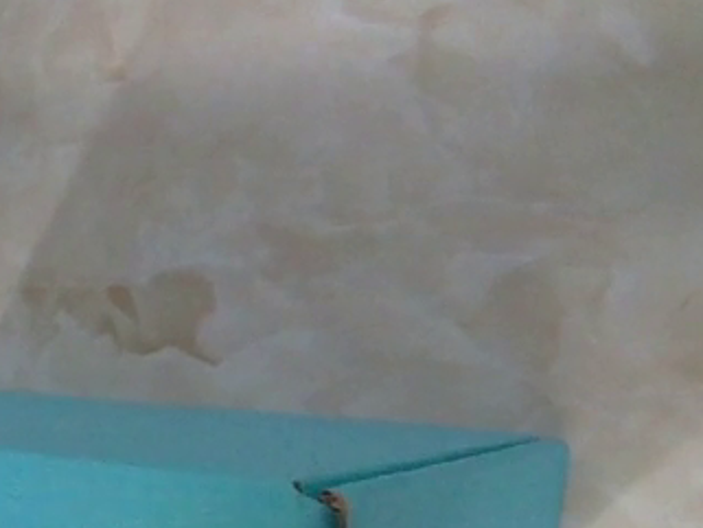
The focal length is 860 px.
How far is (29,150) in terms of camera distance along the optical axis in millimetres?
283

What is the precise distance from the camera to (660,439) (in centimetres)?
19.9

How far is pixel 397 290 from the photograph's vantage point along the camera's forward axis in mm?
227

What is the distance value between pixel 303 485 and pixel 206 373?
158 millimetres

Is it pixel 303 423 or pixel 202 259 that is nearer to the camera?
pixel 303 423

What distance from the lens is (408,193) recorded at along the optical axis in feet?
0.750

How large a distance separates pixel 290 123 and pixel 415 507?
0.149m

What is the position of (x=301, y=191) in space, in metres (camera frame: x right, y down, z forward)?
(-0.014, -0.020, 0.241)

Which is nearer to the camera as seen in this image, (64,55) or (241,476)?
(241,476)

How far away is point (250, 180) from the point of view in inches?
9.75

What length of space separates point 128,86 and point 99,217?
0.042 metres

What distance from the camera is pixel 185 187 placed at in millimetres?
256

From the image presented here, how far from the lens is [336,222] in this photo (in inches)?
9.30

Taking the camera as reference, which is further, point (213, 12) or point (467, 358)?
point (213, 12)

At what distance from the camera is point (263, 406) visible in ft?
0.786

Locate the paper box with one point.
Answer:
[1, 513]

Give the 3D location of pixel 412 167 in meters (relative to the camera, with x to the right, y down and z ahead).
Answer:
(0.015, -0.024, 0.229)

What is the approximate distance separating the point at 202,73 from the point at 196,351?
82 millimetres
